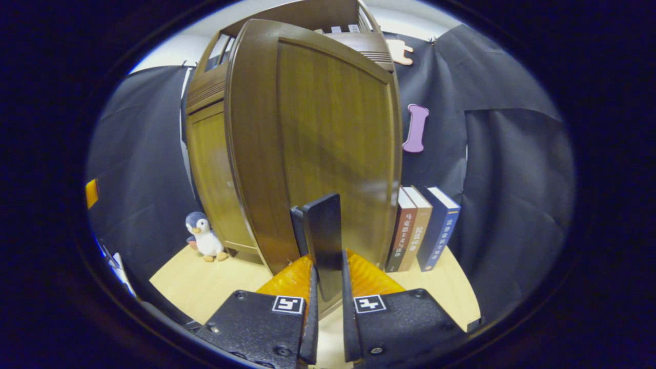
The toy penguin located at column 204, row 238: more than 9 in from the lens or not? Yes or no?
yes
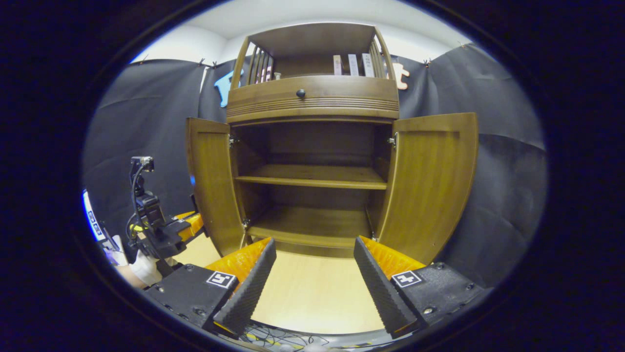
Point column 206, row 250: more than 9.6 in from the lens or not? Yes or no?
yes
